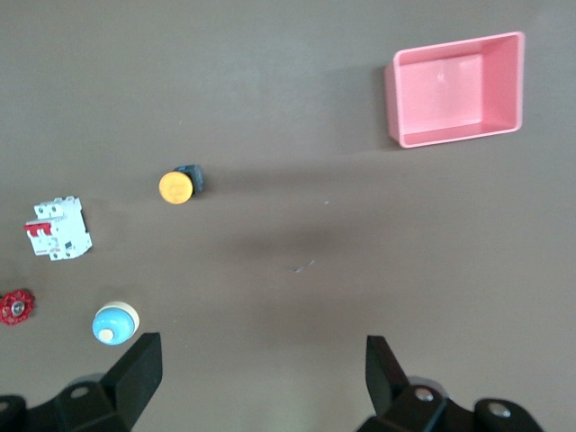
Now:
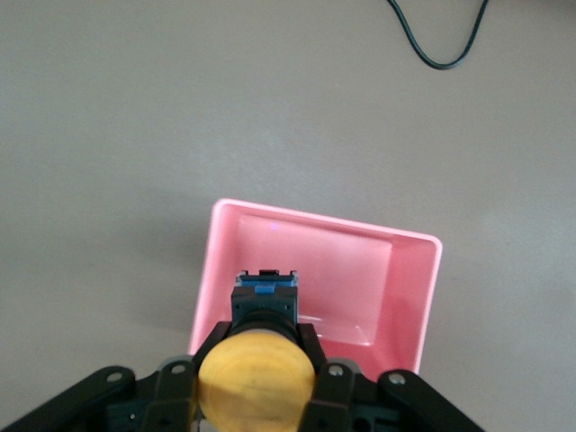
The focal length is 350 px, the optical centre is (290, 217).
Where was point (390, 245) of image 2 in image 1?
[479, 56]
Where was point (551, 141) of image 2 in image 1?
out of view
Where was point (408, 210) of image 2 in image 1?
[485, 29]
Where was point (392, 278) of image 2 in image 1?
[486, 74]
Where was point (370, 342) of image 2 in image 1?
[479, 120]
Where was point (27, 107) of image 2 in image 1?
[239, 48]
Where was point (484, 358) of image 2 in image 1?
[550, 107]
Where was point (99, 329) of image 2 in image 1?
[323, 165]
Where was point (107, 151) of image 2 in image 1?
[294, 58]
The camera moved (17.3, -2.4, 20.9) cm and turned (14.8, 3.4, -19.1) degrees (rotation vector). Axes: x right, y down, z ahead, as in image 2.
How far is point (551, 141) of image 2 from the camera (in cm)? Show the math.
Match in image 1: out of view, so can't triangulate
Depth ≈ 28.9 cm
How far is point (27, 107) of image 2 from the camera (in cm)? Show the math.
Match in image 1: (239, 48)
Lens distortion: small
With the camera's turn undone = (239, 48) rotated by (-14.8, -3.4, 19.1) degrees = (263, 137)
Parallax in x = 263 − 27 = 236 px
Pixels from centre = 263 − 290 = -27 px
Depth = (focal length × move right − pixels from centre × move ahead) / parallax = (350 × 17.3 − (-27) × 20.9) / 236 = (6055 − (-564.3)) / 236 = 6619.3 / 236 = 28.0 cm
